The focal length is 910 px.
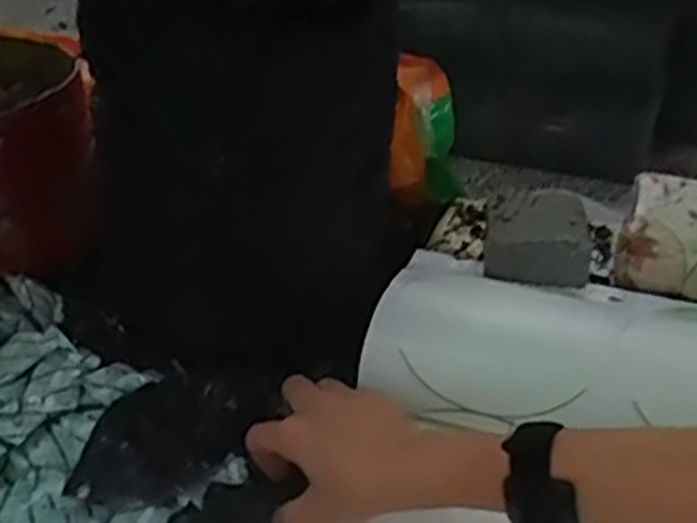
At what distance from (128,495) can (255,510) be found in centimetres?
8.2

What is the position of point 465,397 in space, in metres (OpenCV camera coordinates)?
(0.081, 0.094, 0.631)

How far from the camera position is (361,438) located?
1.731 ft

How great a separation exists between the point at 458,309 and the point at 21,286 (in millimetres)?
339

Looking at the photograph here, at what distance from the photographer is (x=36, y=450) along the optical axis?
0.605m

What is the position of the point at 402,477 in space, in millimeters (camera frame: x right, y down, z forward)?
(31, 122, 515)

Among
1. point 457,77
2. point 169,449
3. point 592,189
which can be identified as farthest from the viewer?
point 457,77

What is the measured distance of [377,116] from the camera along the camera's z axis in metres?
0.619

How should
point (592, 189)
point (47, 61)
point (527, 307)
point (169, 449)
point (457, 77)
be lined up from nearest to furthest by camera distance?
point (169, 449)
point (527, 307)
point (47, 61)
point (592, 189)
point (457, 77)

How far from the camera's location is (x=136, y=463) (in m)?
0.599

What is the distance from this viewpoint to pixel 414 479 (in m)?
0.513

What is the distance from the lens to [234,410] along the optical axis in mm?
650

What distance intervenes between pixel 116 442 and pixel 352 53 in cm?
29.1

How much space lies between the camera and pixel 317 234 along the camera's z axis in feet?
2.037

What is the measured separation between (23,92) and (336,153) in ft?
1.172

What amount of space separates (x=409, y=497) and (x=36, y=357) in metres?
0.297

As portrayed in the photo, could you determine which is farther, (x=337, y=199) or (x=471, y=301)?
(x=471, y=301)

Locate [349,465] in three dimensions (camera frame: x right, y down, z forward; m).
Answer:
(0.001, 0.115, 0.518)

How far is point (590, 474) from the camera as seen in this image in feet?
1.412

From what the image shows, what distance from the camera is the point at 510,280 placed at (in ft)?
2.415

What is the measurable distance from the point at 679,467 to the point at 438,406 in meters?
0.245

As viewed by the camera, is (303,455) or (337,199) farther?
(337,199)
